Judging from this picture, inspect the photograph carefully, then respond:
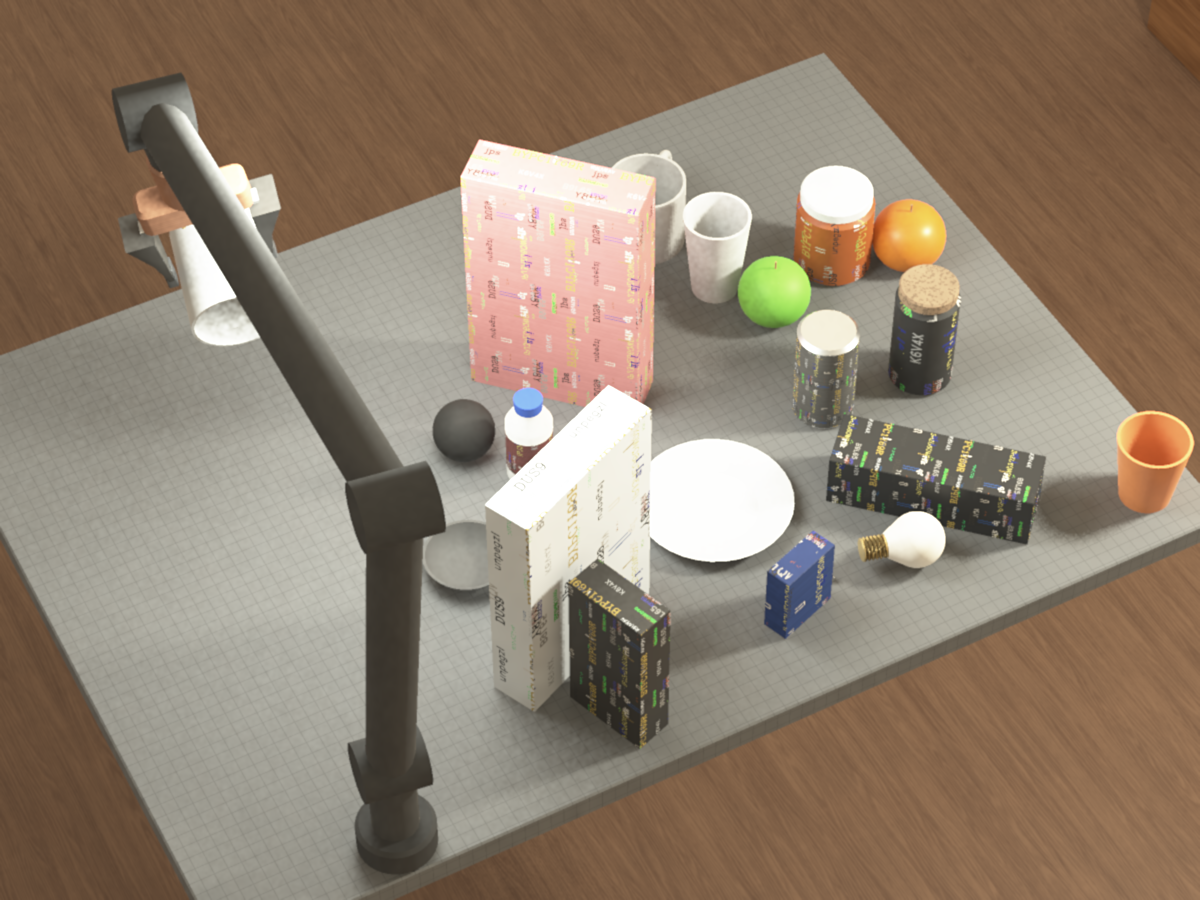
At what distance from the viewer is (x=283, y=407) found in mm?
3335

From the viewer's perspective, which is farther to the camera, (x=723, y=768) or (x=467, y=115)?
(x=467, y=115)

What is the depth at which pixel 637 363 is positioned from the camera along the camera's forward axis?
325.5cm

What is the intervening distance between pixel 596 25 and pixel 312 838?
2375 millimetres

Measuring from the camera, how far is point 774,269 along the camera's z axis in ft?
11.045

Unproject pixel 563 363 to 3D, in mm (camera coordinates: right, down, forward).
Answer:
(-39, -92, 3291)

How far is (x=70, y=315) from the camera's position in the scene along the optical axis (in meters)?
4.645

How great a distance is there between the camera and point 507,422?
321.0 cm

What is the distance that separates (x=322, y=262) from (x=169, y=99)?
68.3 centimetres

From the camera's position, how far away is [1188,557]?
4.328 m

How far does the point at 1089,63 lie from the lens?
5.007 meters

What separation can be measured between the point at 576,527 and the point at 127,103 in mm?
576

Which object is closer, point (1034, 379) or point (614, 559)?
point (614, 559)

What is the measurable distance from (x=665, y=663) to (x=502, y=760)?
0.194 metres

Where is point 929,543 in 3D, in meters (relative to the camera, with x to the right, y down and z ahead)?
(0.334, 0.095, 3.146)

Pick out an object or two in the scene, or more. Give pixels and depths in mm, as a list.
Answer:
- box [558, 274]: 3192 mm

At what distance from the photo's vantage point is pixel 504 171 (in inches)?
123.40
